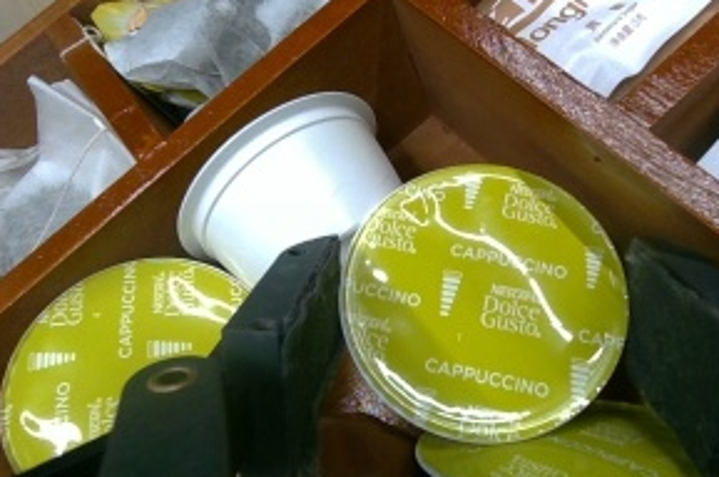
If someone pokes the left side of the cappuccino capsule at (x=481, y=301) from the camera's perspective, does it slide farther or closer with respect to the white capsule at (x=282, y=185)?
farther
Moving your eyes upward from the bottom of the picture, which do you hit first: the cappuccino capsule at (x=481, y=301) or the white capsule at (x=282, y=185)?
the cappuccino capsule
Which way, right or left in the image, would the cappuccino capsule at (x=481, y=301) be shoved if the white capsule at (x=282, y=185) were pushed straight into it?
right
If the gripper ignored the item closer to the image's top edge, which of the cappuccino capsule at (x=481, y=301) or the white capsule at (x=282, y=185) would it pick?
the cappuccino capsule
